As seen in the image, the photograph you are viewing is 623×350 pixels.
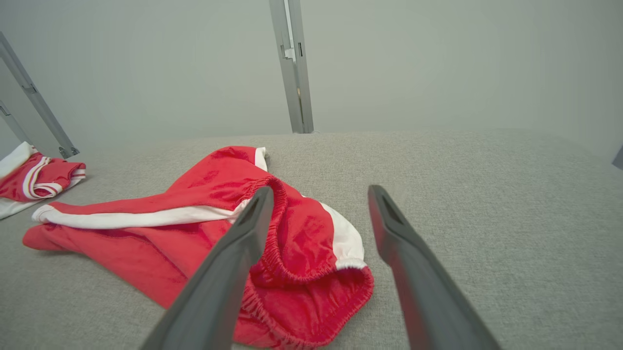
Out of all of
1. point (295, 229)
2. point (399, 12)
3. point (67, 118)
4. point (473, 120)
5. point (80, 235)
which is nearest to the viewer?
point (295, 229)

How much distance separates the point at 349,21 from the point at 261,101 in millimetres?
342

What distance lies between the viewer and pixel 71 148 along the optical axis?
99.2 centimetres

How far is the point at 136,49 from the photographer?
73.3cm

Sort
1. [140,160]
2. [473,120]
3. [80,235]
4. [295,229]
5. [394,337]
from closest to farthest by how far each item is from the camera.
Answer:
[394,337] → [295,229] → [80,235] → [140,160] → [473,120]

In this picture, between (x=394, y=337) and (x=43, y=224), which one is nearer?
(x=394, y=337)

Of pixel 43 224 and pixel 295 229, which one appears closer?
pixel 295 229

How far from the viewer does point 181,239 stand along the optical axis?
8.61 inches

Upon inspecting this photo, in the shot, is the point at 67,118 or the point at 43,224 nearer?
the point at 43,224

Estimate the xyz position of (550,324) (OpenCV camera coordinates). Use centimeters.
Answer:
(16.7, 10.5, 15.5)

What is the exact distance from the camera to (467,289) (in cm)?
18.1

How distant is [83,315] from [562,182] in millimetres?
524

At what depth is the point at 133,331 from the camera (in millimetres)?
187

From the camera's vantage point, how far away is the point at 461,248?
8.33 inches

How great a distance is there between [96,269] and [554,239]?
44.7cm

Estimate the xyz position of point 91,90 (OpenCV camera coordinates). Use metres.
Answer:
(-0.790, -0.301, 0.834)

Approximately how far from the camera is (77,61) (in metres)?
0.778

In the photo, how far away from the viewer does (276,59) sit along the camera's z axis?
69.2 centimetres

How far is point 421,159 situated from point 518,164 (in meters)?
0.123

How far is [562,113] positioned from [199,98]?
3.601ft

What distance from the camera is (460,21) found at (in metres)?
0.576

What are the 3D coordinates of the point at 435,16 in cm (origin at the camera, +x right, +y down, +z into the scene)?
(31.0, -38.8, 57.9)

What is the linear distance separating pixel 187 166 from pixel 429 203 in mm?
362
